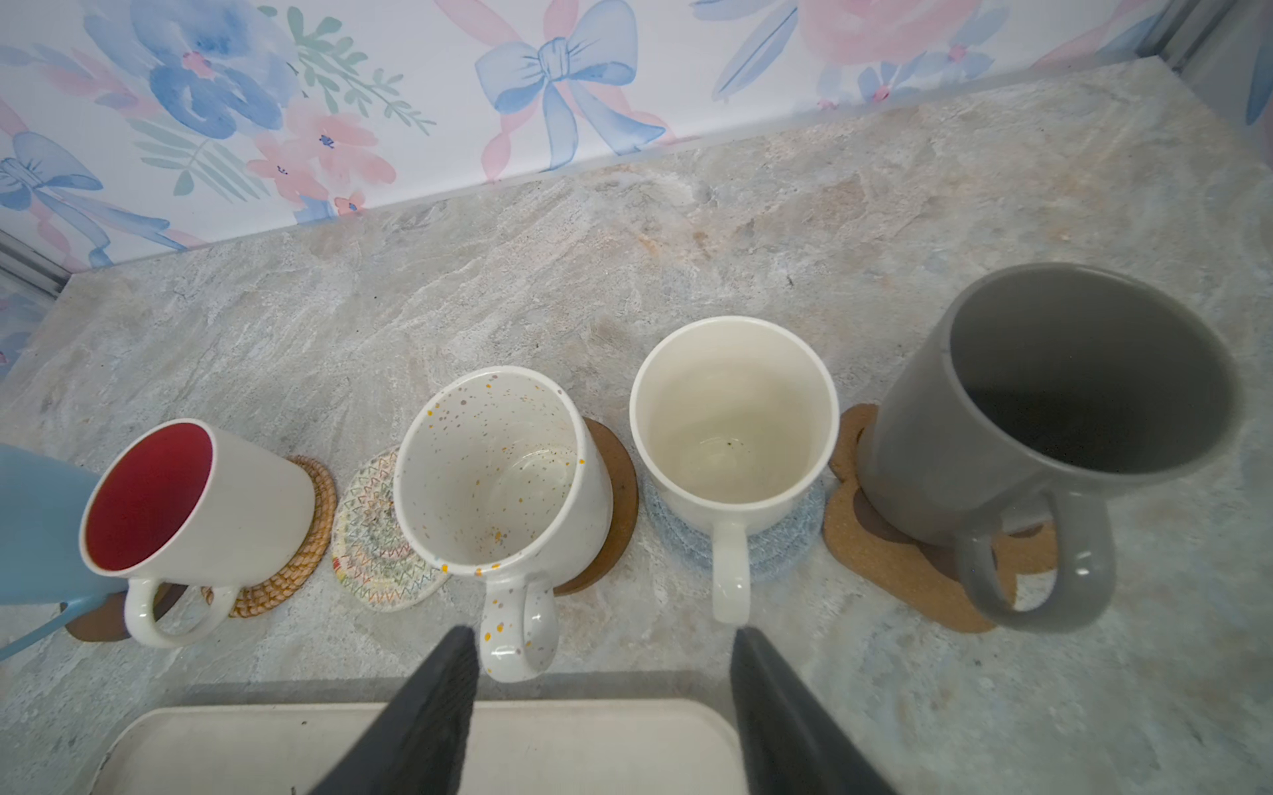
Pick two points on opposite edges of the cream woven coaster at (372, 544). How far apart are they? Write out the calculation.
True size ≈ 9.8 cm
Opposite edges: (352, 478), (404, 608)
Apparent size = √((404 − 352)² + (608 − 478)²) = 140 px
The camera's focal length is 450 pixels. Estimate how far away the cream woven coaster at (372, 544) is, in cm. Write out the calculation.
Depth = focal length × true size / apparent size = 450 × 9.8 / 140 = 31.5 cm
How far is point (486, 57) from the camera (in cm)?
38.4
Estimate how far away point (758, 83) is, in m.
0.40
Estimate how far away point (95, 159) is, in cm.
45.1
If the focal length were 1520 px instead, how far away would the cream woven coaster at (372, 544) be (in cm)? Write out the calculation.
Depth = focal length × true size / apparent size = 1520 × 9.8 / 140 = 106.4 cm
